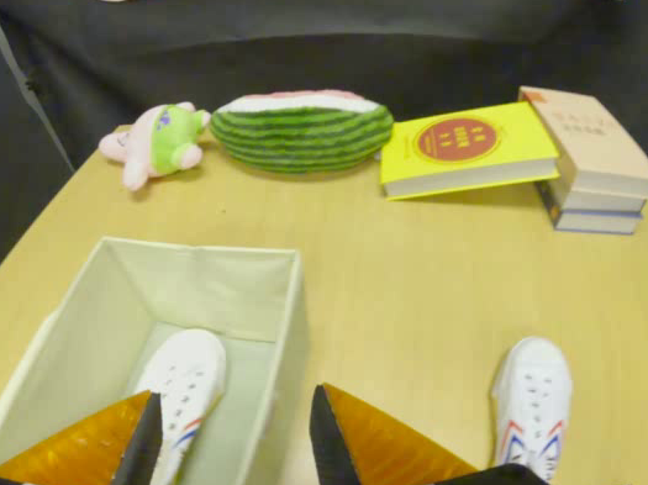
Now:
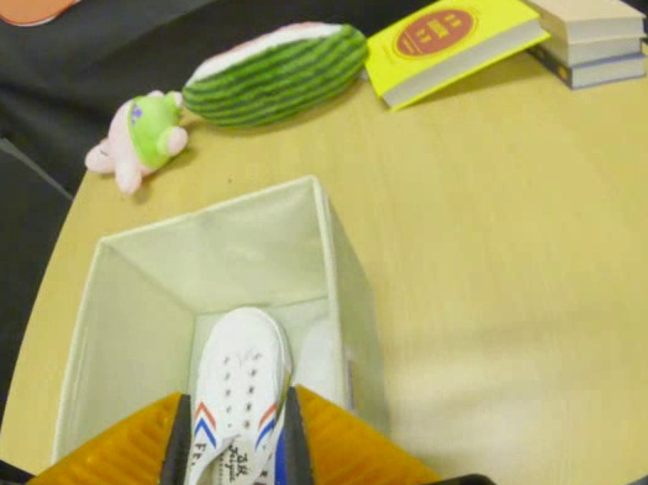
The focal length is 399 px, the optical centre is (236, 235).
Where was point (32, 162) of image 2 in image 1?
[48, 120]
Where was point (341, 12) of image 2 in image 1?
[384, 88]
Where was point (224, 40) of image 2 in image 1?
[267, 74]
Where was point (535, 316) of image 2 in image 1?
[429, 411]
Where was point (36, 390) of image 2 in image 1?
out of view
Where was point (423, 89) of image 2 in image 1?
[423, 190]
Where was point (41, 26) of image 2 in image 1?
[109, 3]
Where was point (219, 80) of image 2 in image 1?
[249, 120]
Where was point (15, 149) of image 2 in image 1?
[37, 107]
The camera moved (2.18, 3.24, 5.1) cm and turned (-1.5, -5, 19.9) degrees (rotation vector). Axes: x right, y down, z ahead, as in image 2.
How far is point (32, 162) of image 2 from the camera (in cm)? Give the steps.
Match in image 1: (48, 120)
Lens distortion: too large to triangulate
Estimated depth: about 96.6 cm
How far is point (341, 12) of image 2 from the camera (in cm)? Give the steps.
Match in image 1: (384, 88)
Lens distortion: too large to triangulate
Estimated depth: about 61.4 cm
